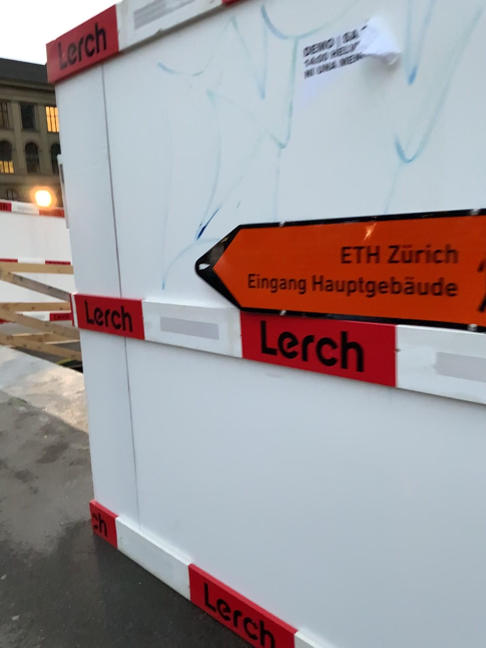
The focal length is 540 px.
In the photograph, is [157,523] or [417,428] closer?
[417,428]

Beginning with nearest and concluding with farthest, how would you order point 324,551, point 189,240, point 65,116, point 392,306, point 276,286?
1. point 392,306
2. point 276,286
3. point 324,551
4. point 189,240
5. point 65,116

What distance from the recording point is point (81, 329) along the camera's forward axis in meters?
2.30

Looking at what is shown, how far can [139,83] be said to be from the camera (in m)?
1.78

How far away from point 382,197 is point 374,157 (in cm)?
10

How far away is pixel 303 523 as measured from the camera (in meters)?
1.57

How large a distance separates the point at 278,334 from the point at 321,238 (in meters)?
0.30

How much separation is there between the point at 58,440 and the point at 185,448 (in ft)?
6.24

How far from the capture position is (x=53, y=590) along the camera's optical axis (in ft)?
6.83

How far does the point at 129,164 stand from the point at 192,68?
1.39ft

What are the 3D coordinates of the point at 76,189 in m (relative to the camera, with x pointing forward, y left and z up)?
(2.14, 0.66, 0.51)

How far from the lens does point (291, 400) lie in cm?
149

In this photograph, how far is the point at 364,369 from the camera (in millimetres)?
1300

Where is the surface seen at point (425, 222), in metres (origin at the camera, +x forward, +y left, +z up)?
(1.14, -0.39, 0.20)

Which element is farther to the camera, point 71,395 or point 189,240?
point 71,395

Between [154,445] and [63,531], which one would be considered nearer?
[154,445]

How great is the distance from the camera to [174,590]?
206 cm

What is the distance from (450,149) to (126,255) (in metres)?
1.23

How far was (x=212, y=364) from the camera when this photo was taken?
5.67 feet

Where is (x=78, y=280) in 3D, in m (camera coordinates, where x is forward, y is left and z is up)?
(2.22, 0.68, 0.15)

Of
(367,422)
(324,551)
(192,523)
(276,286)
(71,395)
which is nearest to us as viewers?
(367,422)

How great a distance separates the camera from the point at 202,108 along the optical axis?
1.60m

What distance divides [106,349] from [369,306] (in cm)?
128
